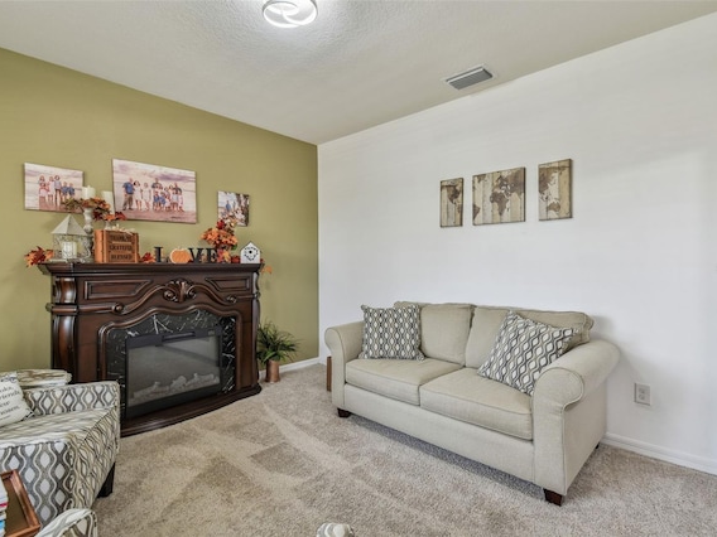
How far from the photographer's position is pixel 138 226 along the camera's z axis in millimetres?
3198

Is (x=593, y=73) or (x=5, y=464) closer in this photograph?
(x=5, y=464)

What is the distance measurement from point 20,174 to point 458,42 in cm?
315

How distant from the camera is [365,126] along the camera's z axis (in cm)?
400

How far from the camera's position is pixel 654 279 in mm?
2419

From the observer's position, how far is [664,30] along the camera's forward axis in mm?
2369

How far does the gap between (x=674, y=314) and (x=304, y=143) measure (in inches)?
151

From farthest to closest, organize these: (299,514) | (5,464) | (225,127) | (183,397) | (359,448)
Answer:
(225,127) → (183,397) → (359,448) → (299,514) → (5,464)

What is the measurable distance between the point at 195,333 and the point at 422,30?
287 cm

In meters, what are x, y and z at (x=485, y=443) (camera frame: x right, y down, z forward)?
(0.72, 0.99, 2.13)

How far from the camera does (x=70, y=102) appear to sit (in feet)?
9.27

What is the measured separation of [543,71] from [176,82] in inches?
113

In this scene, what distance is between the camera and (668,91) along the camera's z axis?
2.37 metres

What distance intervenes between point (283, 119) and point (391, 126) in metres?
1.11

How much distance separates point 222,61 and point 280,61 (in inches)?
16.4

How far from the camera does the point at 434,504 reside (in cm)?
192

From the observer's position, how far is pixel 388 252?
155 inches

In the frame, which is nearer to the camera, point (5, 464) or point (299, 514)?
point (5, 464)

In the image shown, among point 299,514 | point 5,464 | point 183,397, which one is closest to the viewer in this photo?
point 5,464

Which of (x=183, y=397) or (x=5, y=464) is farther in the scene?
(x=183, y=397)

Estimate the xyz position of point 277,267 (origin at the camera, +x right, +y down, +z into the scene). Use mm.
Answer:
(-922, -7, 4227)

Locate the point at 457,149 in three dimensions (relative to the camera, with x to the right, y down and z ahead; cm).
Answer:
(89, -107, 335)

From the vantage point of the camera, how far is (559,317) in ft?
8.38
